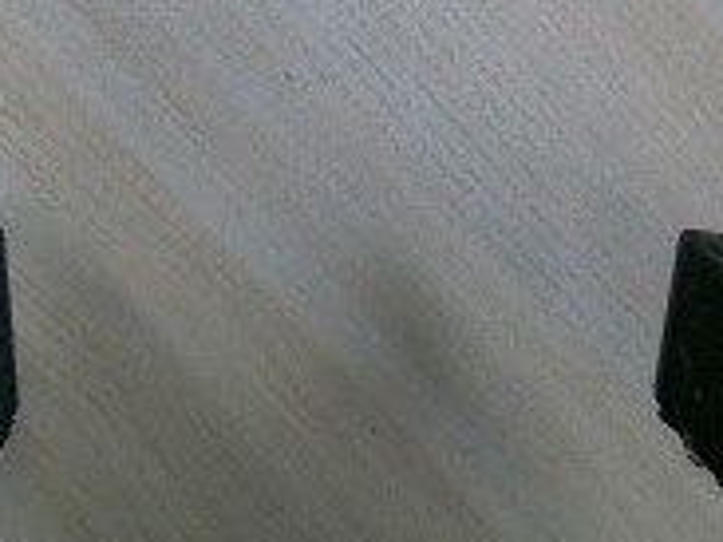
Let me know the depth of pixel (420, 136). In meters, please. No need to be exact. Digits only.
0.13
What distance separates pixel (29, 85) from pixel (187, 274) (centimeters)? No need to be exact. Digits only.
3
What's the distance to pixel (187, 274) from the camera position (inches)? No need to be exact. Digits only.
5
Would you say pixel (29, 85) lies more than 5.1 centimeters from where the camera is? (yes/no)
Yes.
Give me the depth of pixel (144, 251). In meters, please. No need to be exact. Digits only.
0.11
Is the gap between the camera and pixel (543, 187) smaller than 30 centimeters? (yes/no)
Yes.
